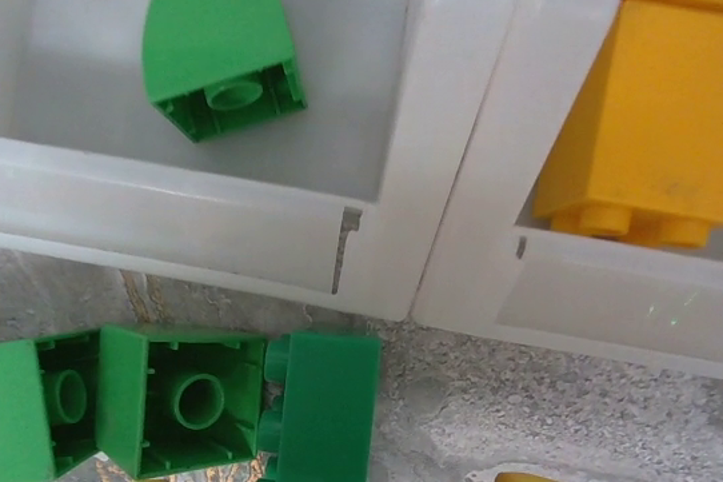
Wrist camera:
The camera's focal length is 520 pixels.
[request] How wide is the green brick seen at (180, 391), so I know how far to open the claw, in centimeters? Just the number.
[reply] 4
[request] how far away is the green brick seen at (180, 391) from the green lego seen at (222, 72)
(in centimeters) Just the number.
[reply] 7
